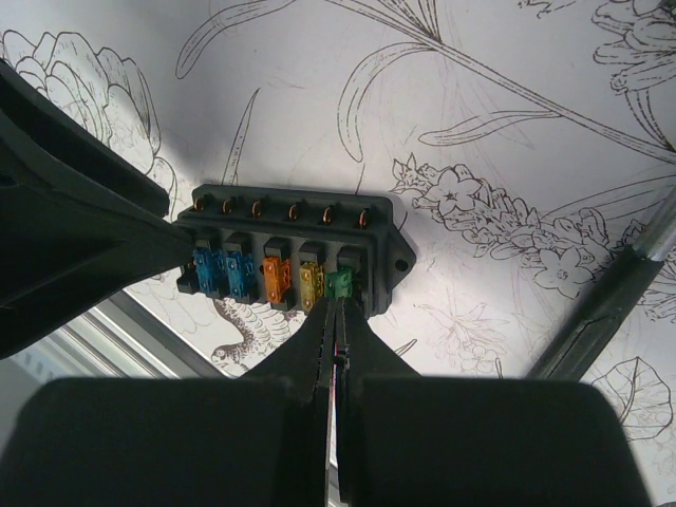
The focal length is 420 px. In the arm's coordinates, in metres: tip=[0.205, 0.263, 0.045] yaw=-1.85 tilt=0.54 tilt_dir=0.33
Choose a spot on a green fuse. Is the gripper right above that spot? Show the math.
Green fuse: at (339, 280)
Spot straight below the gripper: (360, 256)
Gap right in the picture ≈ 0.002 m
Gap up in the picture ≈ 0.007 m (as if seen from straight overhead; perspective puts the point's pixel below the landing spot)
Picture right, in the arm's axes = (cos(yaw), sin(yaw)) = (cos(-1.85), sin(-1.85)) = (-0.276, -0.961)
Picture up, in the arm's axes = (-sin(yaw), cos(yaw)) = (0.961, -0.276)
Move = gap right × picture right + gap up × picture up = 0.002 × (-0.276, -0.961) + 0.007 × (0.961, -0.276) = (0.006, -0.004) m
New position = tip + move = (0.205, 0.263) + (0.006, -0.004) = (0.211, 0.259) m
Length of the move = √(0.006² + (-0.004)²) = 0.007 m
Lined up (within 0.02 m)? 0.007 < 0.02, so yes
